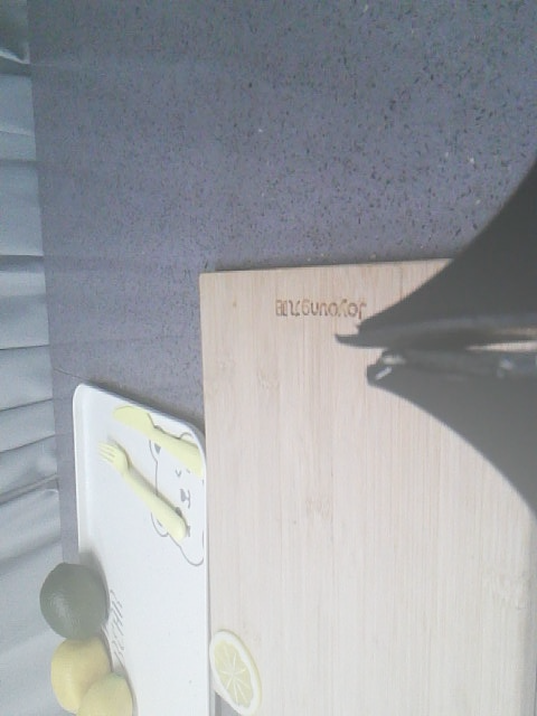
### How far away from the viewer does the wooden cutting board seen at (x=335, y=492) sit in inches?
12.4 inches

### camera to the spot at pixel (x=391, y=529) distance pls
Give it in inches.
11.3 inches

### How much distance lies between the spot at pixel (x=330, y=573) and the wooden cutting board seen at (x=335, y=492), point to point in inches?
2.0 inches

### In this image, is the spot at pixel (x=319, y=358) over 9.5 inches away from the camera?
yes

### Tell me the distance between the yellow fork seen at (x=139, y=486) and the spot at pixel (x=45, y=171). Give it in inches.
15.5 inches

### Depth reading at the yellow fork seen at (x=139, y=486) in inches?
20.5 inches

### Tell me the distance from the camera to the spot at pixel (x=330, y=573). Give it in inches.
12.8 inches

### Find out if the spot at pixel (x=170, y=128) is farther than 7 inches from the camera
yes

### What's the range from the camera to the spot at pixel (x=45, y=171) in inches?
25.9 inches

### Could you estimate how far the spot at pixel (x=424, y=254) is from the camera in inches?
10.8 inches

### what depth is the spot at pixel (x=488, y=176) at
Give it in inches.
9.7 inches

